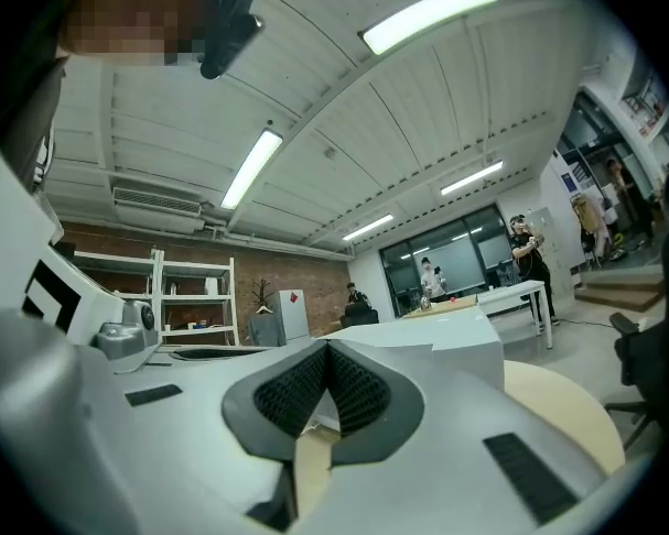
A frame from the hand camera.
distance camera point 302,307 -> Somewhere near 304 centimeters.
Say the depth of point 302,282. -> Close to 402 centimeters.
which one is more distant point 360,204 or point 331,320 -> Point 331,320 is farther.
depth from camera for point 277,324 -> Looks like 262 centimeters.
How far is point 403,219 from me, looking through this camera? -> I'd estimate 416 centimeters.
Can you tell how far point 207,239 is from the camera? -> I'd estimate 246 centimeters.
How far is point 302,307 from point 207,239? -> 211 centimeters
